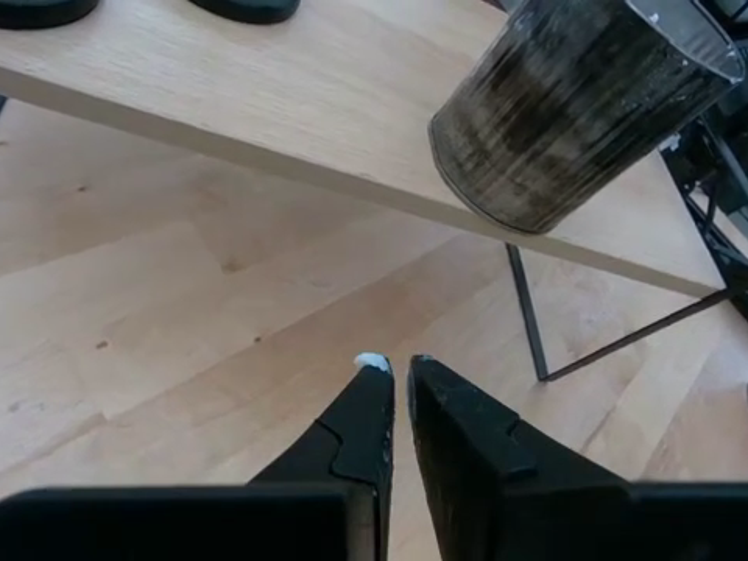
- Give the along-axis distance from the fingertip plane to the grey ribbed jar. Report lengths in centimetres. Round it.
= 8
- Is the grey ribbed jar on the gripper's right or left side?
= right
